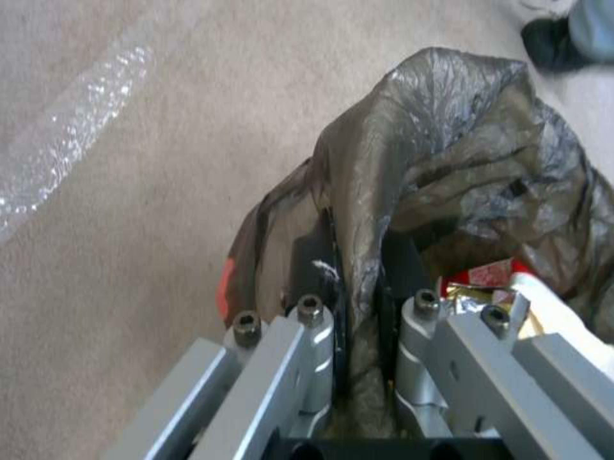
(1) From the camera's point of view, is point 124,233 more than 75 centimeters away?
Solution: No
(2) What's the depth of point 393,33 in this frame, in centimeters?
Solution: ~56.4 centimeters
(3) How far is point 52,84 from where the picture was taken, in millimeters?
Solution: ~344 millimeters
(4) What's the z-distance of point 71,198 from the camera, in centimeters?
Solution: ~33.0 centimeters
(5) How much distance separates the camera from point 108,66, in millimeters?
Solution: ~368 millimeters
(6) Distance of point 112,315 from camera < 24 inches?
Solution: Yes
